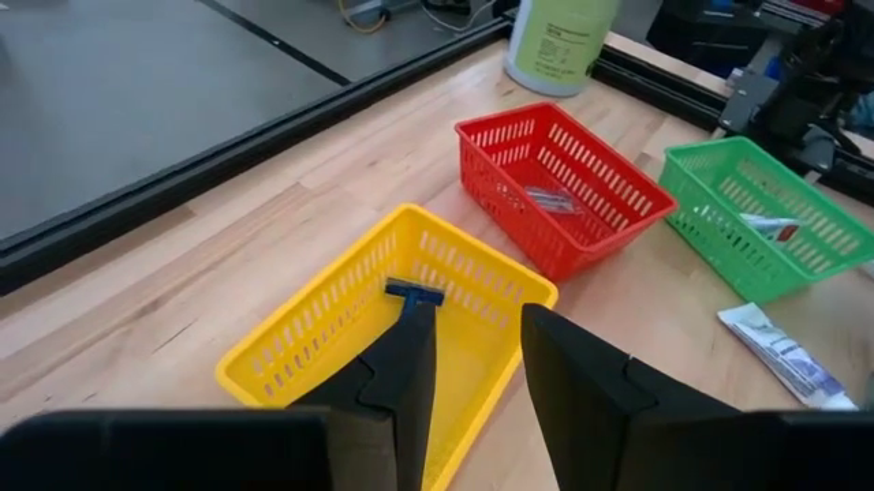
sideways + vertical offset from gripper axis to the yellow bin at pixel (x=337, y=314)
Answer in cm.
7.2 cm left, then 7.1 cm down.
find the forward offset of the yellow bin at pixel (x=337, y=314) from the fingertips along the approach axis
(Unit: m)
0.139 m.
